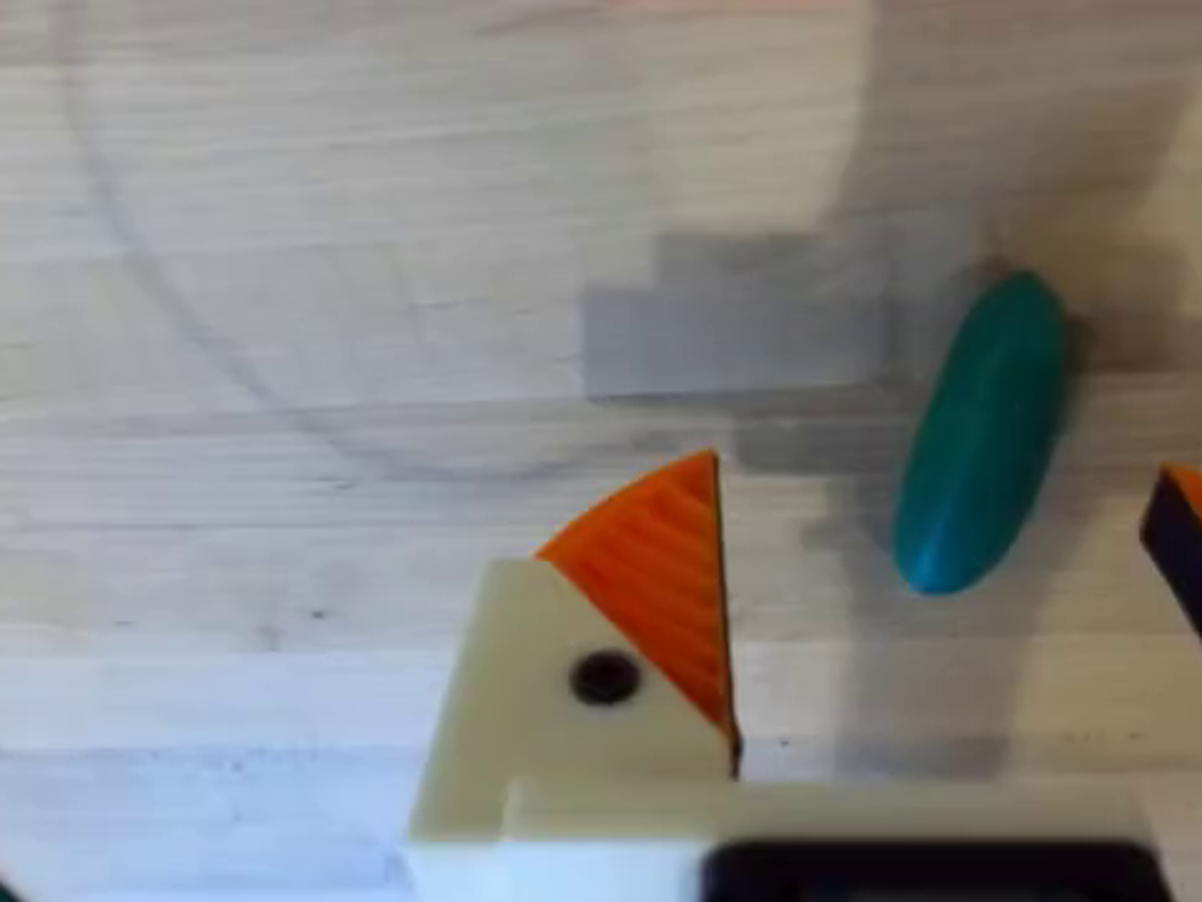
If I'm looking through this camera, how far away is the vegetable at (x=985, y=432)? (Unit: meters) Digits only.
0.213
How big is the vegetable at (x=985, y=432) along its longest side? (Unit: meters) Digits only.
0.087
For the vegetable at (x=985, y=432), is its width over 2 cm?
yes
